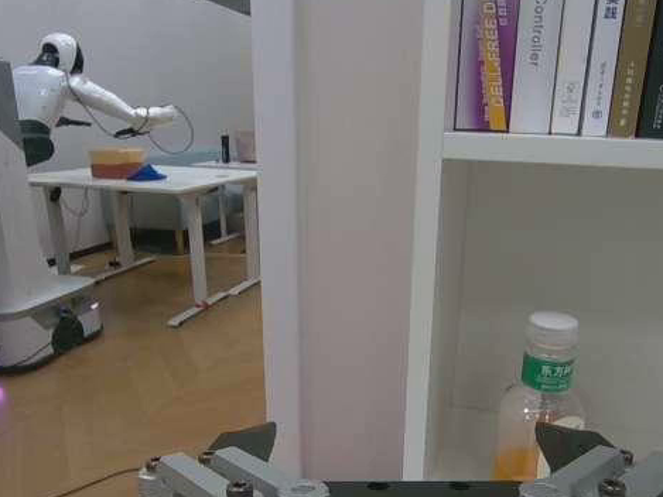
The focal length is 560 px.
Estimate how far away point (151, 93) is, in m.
4.037
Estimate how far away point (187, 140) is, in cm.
438.0
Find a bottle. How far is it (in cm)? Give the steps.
Location: (543, 397)
Endpoints: (503, 394), (579, 400)
Apparent size = √((579 − 503)² + (400 − 394)²) = 76 px
Actual size ≈ 6.2 cm
Distance = focal length × actual size ÷ apparent size = 560 × 6.2 ÷ 76 = 45.7 cm
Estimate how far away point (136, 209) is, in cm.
423.6
